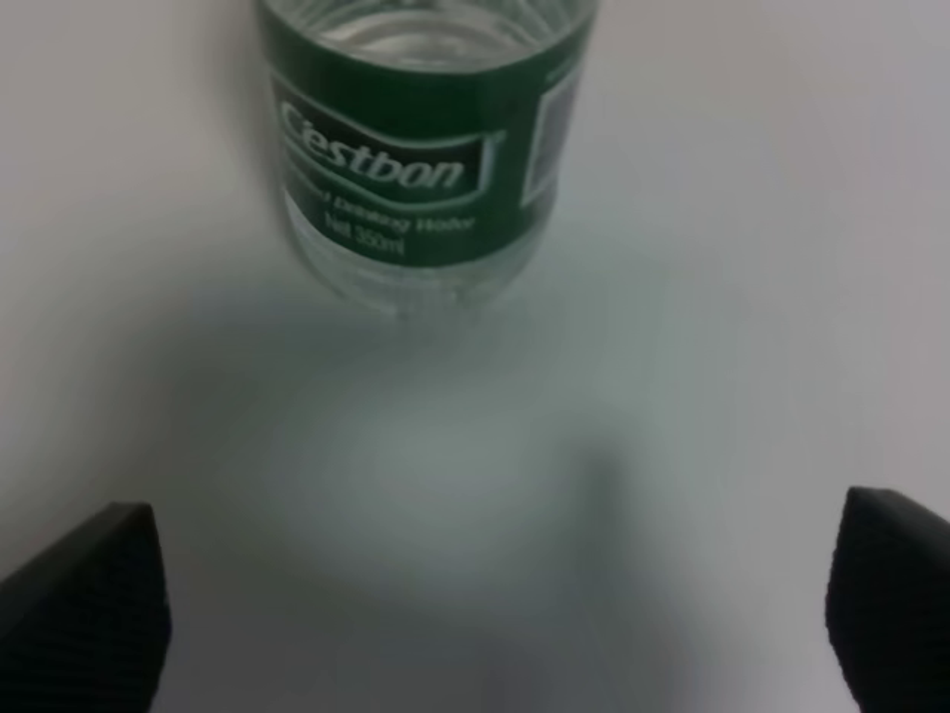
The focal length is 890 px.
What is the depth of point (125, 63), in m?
0.233
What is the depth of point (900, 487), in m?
0.191
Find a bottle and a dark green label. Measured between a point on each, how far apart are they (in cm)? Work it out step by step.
Bottle: at (423, 110), depth ≈ 13.9 cm
Dark green label: at (420, 170), depth ≈ 15.2 cm
Offset in the image plane ≈ 0.7 cm
Depth offset = 15.2 - 13.9 = 1.3 cm
Total distance = √(offset in the image plane² + depth offset²) = √(0.7² + 1.3²) = 1.5 cm
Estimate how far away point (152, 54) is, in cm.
23.5
